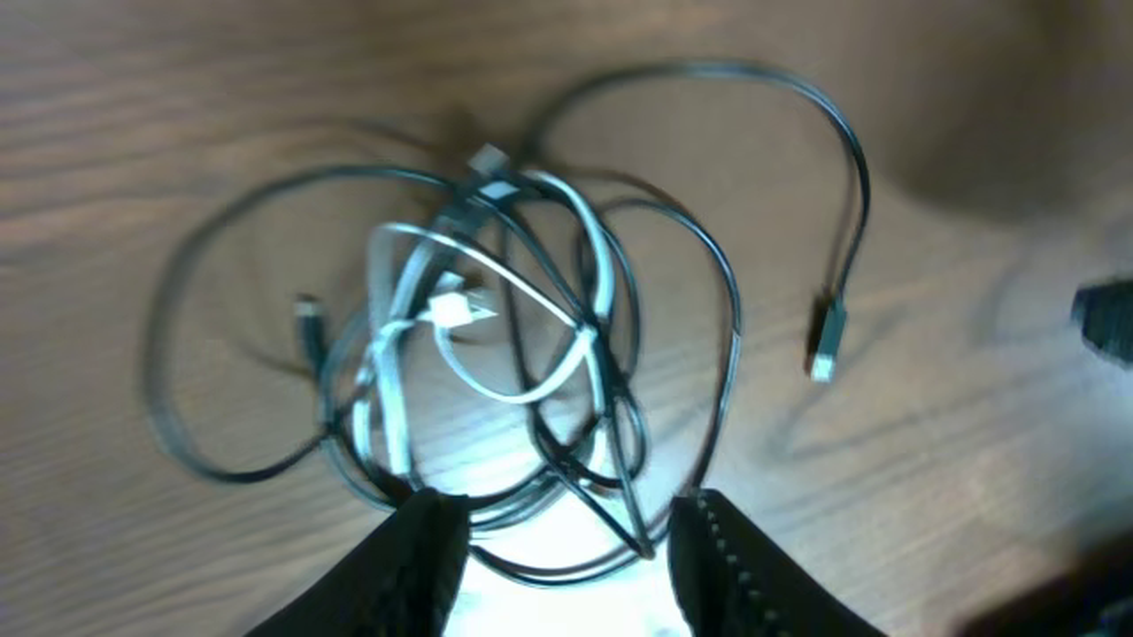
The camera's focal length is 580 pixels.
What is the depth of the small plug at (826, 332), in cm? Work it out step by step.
Physical size ≈ 4.6 cm
Endpoints: (817, 381), (833, 298)
Size in pixels = √((833 - 817)² + (381 - 298)²) = 85 px
Depth = focal length × physical size / size in pixels = 580 × 4.6 / 85 = 31.4 cm
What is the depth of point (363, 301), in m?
0.277
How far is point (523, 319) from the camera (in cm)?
28.8
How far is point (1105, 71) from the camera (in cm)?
32.7
